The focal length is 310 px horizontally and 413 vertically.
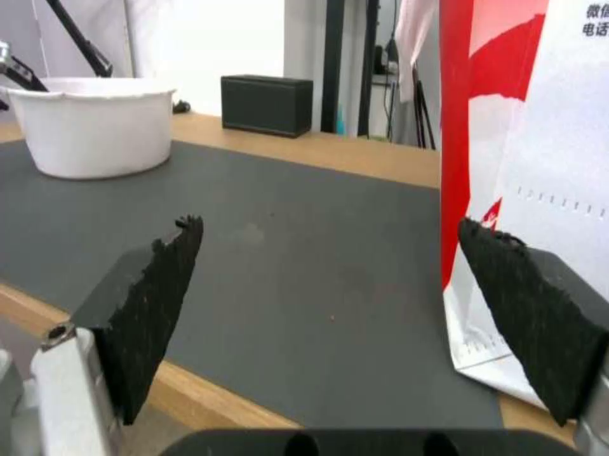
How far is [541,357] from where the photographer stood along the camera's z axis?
8.8cm

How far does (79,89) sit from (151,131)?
0.212 metres

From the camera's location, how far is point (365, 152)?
690mm

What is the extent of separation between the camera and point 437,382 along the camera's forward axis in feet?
0.721

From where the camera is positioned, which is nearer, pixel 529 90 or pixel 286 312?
pixel 529 90

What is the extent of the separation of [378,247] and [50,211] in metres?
0.421

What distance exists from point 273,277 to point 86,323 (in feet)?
0.786

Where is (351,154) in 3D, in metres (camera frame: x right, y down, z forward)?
(0.102, -0.119, 0.674)

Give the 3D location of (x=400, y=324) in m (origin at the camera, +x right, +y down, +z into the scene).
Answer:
(0.083, 0.063, 0.266)

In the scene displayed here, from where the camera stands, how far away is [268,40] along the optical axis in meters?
0.826

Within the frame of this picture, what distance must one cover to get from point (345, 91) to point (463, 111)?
1250 millimetres

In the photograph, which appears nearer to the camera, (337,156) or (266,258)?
(266,258)

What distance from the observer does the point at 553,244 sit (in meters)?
0.173

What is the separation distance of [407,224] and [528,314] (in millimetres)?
333

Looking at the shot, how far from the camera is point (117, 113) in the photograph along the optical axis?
43.2cm

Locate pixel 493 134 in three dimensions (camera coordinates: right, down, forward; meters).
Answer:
(0.112, -0.042, 0.182)

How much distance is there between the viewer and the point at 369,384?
0.219 m

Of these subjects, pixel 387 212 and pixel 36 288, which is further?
pixel 387 212

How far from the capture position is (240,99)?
76.0 cm

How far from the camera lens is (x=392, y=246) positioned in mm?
370

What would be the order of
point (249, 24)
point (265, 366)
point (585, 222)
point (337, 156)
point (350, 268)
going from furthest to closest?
point (249, 24) → point (337, 156) → point (350, 268) → point (265, 366) → point (585, 222)

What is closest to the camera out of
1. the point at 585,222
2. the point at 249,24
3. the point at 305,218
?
the point at 585,222

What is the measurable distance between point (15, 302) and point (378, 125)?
5.928ft
